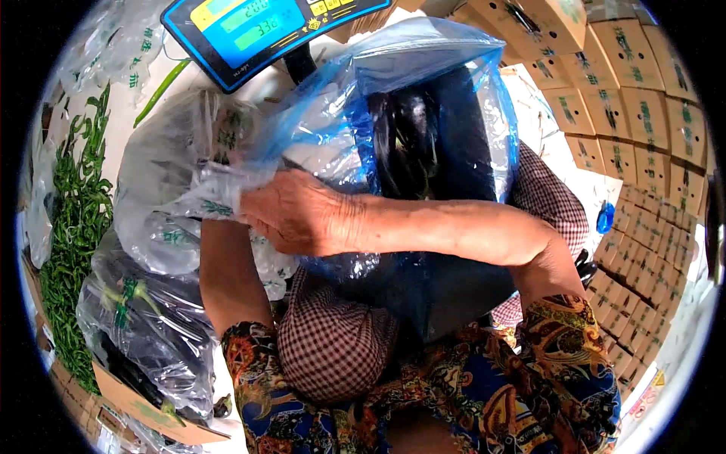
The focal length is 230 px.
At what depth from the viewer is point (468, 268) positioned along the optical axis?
0.941ft

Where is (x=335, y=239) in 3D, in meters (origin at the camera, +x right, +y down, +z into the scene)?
(-0.029, 0.008, 0.194)

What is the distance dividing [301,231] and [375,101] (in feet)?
0.76

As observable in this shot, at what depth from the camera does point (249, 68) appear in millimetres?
185

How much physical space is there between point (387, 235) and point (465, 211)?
7.7 cm

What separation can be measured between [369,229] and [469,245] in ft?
0.30

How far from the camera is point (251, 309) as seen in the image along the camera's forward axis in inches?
9.41

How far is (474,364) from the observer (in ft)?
0.67

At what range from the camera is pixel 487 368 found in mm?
191

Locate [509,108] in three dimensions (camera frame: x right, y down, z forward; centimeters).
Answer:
(20.9, -18.3, 26.8)

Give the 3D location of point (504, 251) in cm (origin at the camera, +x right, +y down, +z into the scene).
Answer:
(13.0, 2.2, 19.6)

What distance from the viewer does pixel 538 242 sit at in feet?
0.62

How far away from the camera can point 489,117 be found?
0.808 feet

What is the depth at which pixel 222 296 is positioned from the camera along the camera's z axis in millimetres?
225

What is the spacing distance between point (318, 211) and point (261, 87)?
445 millimetres

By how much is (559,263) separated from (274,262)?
36.8cm

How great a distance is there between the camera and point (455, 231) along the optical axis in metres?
0.20
